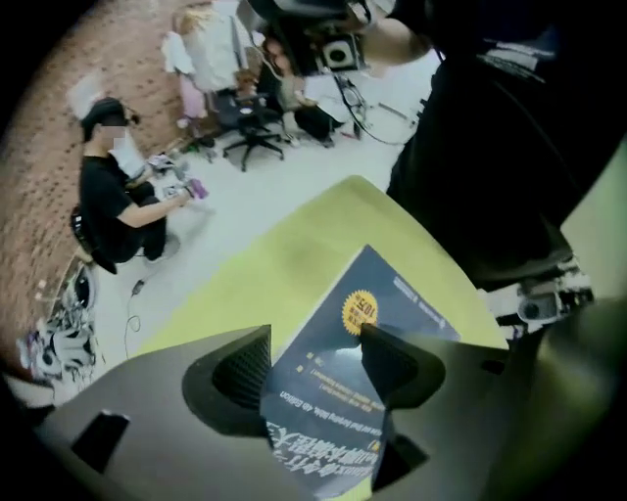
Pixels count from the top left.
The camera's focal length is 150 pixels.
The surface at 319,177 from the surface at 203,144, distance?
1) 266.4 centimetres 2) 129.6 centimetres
2)
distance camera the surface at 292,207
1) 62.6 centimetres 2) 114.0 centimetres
2)
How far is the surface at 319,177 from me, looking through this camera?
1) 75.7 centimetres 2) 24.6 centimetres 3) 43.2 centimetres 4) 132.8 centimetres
4)
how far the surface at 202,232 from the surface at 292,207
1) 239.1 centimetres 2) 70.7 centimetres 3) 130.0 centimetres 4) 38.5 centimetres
2)
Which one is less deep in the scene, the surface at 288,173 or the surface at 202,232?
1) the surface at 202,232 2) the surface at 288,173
1)
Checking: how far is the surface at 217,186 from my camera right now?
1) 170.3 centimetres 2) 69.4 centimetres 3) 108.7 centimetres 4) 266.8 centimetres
3)
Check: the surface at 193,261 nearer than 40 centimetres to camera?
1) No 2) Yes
1)
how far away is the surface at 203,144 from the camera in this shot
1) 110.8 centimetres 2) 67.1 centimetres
1)
